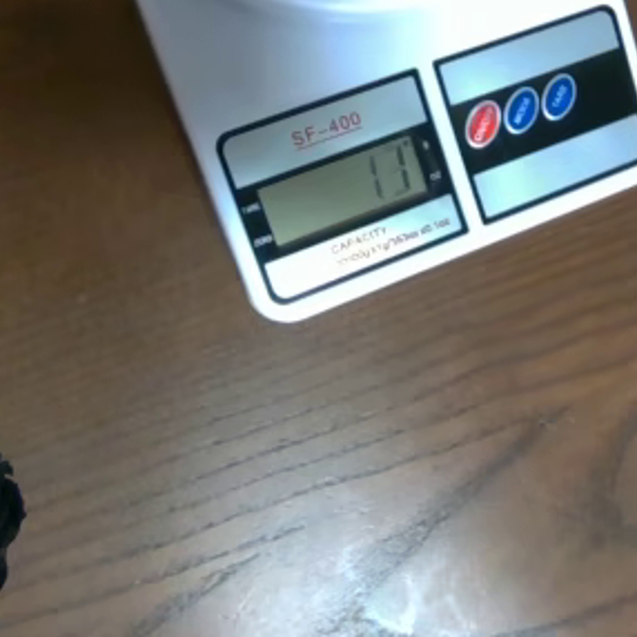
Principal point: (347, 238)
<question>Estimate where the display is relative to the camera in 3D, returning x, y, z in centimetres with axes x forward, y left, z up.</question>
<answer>(22.7, -0.7, 1.7)</answer>
